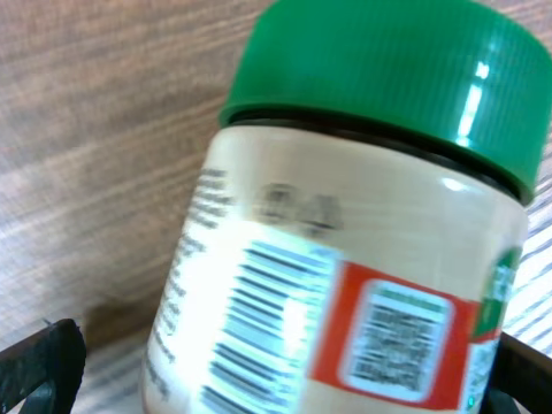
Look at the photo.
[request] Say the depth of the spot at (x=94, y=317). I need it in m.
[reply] roughly 0.102m
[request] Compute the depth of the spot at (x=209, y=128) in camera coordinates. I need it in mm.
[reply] roughly 109mm
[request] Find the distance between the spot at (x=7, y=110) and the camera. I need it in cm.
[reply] roughly 9.5cm
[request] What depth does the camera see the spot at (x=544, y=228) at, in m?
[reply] roughly 0.148m
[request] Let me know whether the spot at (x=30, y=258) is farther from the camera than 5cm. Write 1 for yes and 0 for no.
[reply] 1
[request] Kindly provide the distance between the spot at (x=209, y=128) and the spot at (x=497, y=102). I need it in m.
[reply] roughly 0.074m
